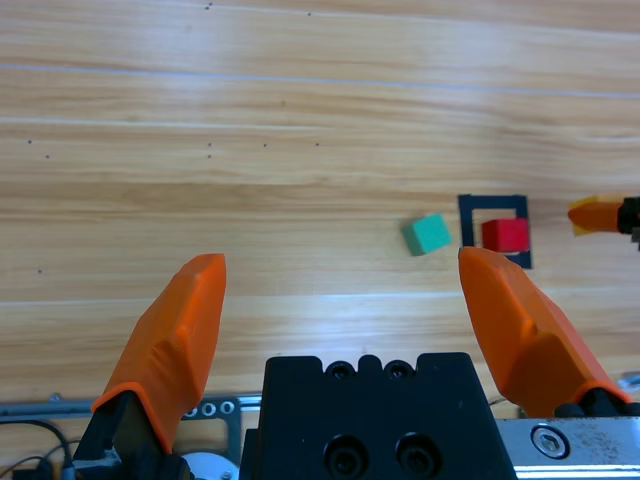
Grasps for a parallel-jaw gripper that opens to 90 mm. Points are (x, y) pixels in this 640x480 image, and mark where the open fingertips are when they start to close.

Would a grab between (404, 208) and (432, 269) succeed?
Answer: Yes

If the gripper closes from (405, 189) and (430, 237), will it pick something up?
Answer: No

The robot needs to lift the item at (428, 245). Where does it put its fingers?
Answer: [[404, 208], [440, 265]]

